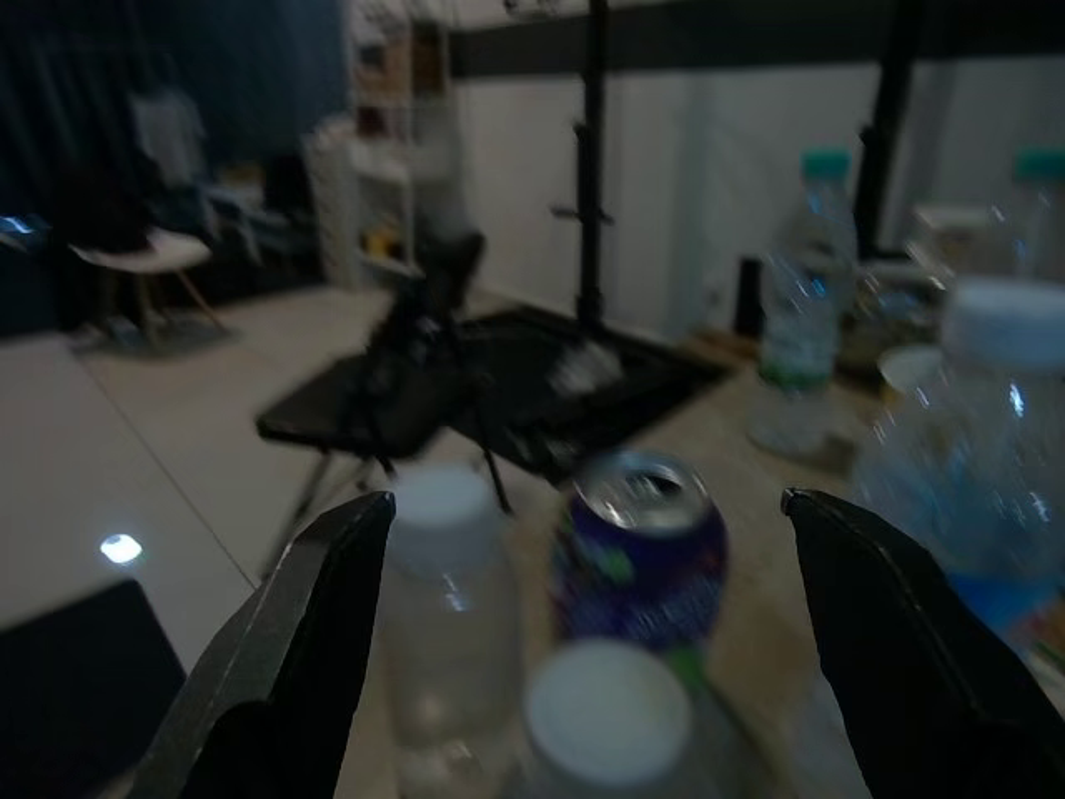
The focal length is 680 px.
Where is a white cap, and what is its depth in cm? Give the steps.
Location: (608, 714)
Edges: (536, 677), (682, 750)
Size in the image = √((682 - 536)² + (750 - 677)²) = 163 px
Actual size ≈ 3.3 cm
Distance from the camera = focal length · actual size / size in the image = 680 · 3.3 / 163 = 13.8 cm
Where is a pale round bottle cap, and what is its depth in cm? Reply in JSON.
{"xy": [450, 516], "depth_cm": 20.4}
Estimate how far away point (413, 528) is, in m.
0.20
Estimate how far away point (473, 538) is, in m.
0.21
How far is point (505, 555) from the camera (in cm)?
22.6
